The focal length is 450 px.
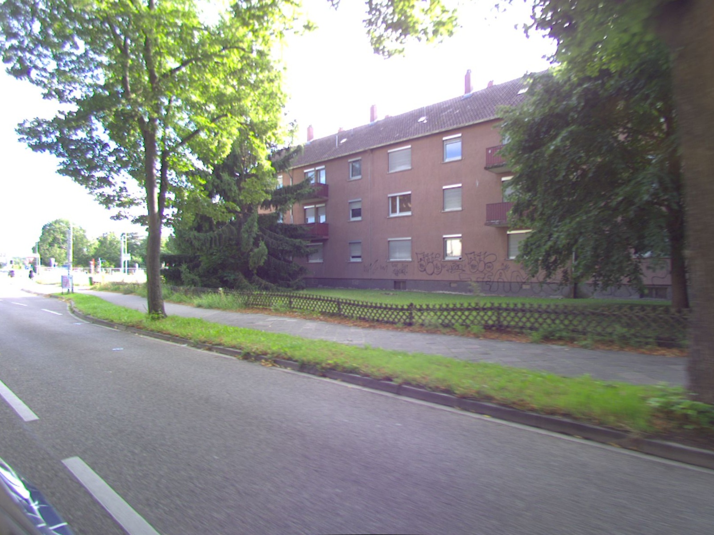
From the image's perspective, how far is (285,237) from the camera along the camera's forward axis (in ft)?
101

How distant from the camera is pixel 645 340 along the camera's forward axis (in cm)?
743

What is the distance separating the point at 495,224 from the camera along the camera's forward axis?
21901 mm

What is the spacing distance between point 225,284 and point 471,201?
14.3 metres

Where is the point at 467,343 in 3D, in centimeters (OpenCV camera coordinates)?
(225, 149, 895)

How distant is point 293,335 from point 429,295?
16.2m

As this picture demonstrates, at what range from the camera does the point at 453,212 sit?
25.1 metres

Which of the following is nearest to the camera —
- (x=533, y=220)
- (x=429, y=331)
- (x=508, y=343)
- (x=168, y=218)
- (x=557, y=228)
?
(x=508, y=343)

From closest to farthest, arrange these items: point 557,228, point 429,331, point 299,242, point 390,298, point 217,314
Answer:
point 429,331 → point 557,228 → point 217,314 → point 390,298 → point 299,242

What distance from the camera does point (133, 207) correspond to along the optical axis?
1414 cm

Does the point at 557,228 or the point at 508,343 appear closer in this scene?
the point at 508,343

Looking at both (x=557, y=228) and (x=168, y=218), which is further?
(x=168, y=218)

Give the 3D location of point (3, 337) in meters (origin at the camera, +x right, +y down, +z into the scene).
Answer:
(-9.08, 1.74, 11.84)

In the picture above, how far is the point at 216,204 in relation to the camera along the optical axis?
13.5m

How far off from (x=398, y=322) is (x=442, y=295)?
575 inches

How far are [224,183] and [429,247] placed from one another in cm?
1314

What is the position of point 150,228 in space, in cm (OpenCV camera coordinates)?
(-562, -104, 1240)

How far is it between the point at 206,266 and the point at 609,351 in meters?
22.4

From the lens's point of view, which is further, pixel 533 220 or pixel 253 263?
pixel 253 263

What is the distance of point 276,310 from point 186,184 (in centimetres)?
474

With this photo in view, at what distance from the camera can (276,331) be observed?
11.6m

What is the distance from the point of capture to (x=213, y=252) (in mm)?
24864

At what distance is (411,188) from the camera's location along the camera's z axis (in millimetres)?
26980
